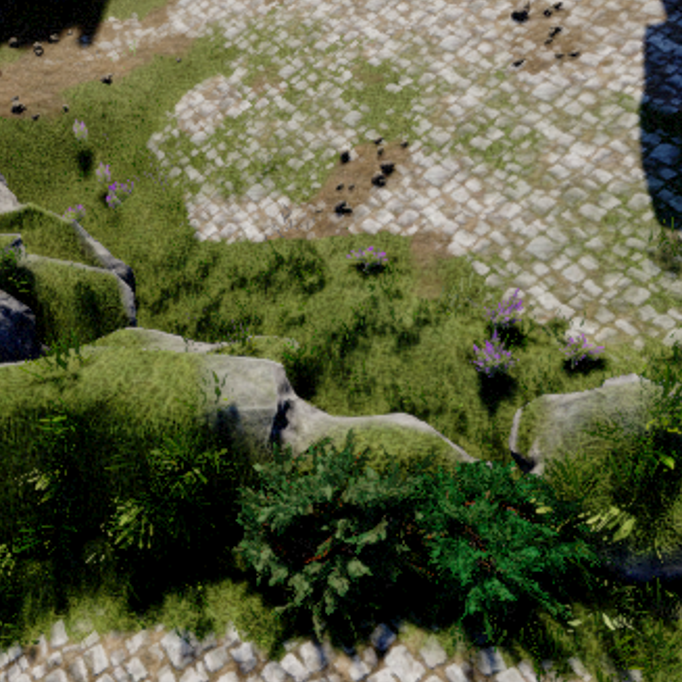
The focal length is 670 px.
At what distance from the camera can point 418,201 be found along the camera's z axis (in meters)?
14.2

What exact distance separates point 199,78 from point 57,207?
5254 millimetres

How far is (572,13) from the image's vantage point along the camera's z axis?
15.9m

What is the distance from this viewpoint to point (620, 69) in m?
14.7

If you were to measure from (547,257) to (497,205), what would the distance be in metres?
1.54

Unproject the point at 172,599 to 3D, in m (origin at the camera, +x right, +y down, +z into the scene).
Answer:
(-2.19, 3.36, 8.22)

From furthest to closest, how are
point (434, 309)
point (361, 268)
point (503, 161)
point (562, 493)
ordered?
point (503, 161) → point (361, 268) → point (434, 309) → point (562, 493)

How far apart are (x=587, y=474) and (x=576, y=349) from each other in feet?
10.8

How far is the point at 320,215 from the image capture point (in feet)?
47.7

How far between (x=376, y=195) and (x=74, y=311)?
22.0 feet

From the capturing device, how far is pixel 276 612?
7664mm

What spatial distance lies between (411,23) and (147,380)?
1208 centimetres

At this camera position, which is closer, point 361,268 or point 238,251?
point 361,268

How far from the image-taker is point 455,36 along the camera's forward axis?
646 inches

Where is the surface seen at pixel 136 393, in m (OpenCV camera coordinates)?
(-2.89, 0.74, 9.01)

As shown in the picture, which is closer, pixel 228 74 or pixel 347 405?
pixel 347 405

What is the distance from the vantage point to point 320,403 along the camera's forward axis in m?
11.7

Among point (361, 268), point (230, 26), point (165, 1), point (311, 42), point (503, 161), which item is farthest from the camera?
point (165, 1)

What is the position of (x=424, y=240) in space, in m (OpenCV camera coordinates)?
(1.48, -1.90, 13.62)

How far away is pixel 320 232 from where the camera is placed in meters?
14.3

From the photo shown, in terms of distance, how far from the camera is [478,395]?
36.7 ft

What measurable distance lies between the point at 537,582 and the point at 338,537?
213 cm

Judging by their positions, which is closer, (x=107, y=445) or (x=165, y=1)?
(x=107, y=445)
